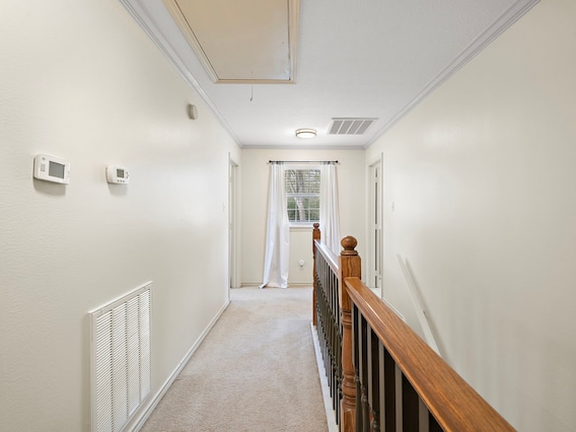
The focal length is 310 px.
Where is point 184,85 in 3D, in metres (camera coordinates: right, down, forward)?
(-0.81, -1.02, 2.46)

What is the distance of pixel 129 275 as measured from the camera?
1653mm

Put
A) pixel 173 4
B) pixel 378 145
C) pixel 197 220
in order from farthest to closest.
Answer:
pixel 378 145
pixel 197 220
pixel 173 4

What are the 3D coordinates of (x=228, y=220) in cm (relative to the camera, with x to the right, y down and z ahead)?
(-82, 6, 440)

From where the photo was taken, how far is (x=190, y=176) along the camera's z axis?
2598 mm

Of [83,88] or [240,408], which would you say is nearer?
[83,88]

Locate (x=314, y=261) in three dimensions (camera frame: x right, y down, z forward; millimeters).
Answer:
(269, 446, 3089)

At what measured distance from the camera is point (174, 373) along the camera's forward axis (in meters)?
2.27

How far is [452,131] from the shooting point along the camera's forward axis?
243 centimetres

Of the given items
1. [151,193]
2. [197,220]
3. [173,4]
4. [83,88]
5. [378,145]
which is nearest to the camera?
[83,88]

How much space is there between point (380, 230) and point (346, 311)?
3518 millimetres

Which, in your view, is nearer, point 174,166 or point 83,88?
point 83,88

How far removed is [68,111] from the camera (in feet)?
3.99

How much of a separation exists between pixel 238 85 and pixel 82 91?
1.62 m

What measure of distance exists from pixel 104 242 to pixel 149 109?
2.87 feet

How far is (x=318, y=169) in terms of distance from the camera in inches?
211

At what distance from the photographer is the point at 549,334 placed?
147 centimetres

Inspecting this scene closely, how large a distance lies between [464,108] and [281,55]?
137 cm

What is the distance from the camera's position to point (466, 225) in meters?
2.20

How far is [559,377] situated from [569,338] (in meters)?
0.20

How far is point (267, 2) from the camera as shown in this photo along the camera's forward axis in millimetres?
1578

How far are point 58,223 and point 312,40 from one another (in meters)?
1.75

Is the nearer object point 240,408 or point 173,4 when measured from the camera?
point 173,4
